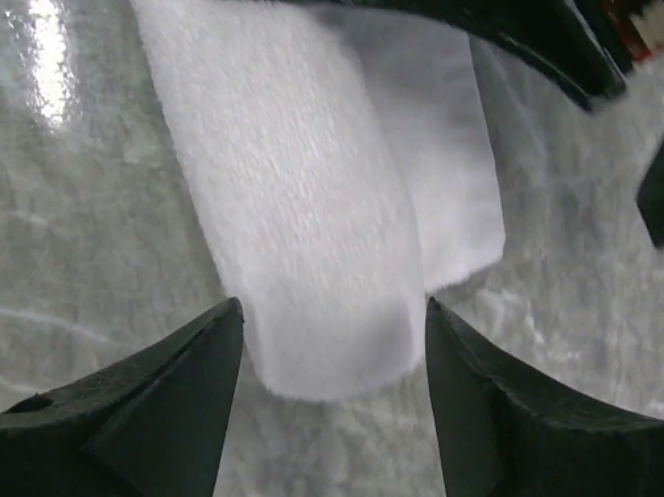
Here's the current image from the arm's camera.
Input: Which is nearer to us in this shot, the point at x=514, y=92 or the point at x=86, y=13?
Output: Looks like the point at x=86, y=13.
Input: i need the depth for the point at x=594, y=235
Give it in m. Roughly is fine.
Output: Its depth is about 0.25 m.
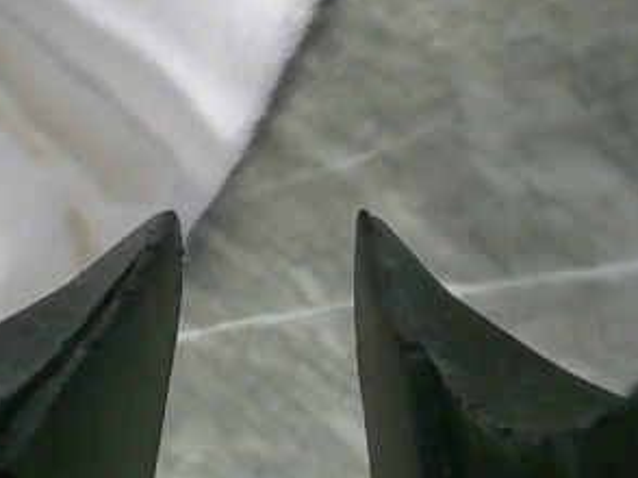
Input: Which is nearer to us in this shot, the point at x=113, y=466 or the point at x=259, y=396?
Output: Looks like the point at x=113, y=466.
Input: i need the depth for the point at x=187, y=229
Give it in m. Roughly is fine.
Output: Its depth is about 0.25 m.
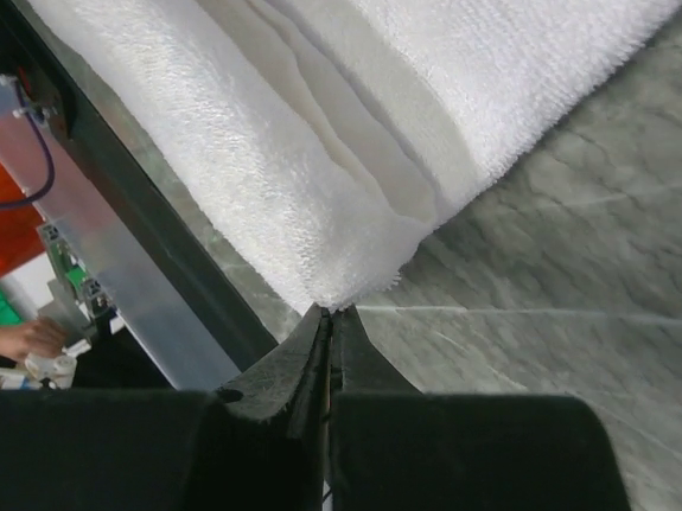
Input: Which is nearer to us in this shot, the point at x=517, y=87 or the point at x=119, y=260?
Output: Looks like the point at x=517, y=87.
Input: i need the depth for the point at x=378, y=381
Give it in m. Roughly is fine.
Output: Its depth is about 0.08 m.
